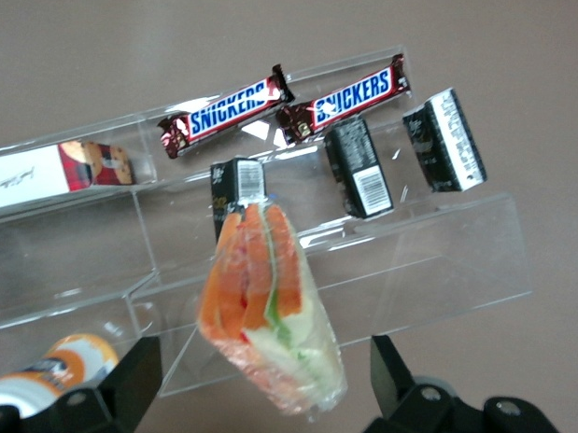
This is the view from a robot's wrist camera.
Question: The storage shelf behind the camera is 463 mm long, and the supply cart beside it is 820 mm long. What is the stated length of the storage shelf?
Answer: The storage shelf is stated to be 463 mm long.

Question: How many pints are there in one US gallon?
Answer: Eight pints

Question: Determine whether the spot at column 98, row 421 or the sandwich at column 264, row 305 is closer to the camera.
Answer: the spot at column 98, row 421

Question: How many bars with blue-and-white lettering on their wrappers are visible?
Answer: There are two such bars.

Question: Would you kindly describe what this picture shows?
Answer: The picture shows a clear plastic tray holding packaged snacks, with a wrapped orange, green and white food item in front and black gripper fingers at the lower edge.

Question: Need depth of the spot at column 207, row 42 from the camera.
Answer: about 39.7 centimeters

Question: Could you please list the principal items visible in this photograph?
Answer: Snickers bars, black packages, wrapped food, cookie package, orange-and-white container, clear plastic tray

